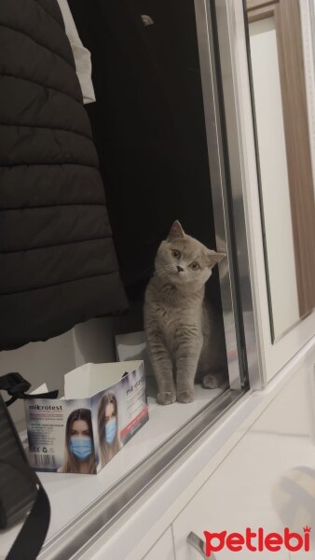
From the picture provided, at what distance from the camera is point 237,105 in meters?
0.91

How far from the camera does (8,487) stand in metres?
0.50

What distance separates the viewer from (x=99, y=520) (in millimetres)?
527

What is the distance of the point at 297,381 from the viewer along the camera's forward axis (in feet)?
3.67

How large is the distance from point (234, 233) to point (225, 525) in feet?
1.83

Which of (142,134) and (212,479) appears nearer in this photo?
(212,479)

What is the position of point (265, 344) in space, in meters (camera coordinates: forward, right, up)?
(0.98, 0.24, -0.14)

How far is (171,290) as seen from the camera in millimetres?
979

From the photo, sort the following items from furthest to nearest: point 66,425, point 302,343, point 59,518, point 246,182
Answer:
1. point 302,343
2. point 246,182
3. point 66,425
4. point 59,518

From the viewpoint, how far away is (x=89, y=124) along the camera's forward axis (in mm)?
732

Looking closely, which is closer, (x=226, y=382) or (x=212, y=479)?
(x=212, y=479)

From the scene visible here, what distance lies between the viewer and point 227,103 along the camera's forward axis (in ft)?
3.01

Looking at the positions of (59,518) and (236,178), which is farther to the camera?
(236,178)

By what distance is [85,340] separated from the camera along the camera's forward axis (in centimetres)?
107

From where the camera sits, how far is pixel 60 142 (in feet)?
2.14

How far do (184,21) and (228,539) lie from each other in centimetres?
101

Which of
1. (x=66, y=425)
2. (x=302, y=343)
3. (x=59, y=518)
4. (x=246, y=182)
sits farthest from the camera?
(x=302, y=343)

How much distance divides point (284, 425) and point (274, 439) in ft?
0.25

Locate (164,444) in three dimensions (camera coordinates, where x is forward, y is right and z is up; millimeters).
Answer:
(728, 11, -270)

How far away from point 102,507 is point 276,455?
0.51 meters

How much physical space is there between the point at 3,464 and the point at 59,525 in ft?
0.34

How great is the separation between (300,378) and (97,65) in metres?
0.90

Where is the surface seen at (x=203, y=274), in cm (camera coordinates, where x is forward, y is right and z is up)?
(96, 10, 1)
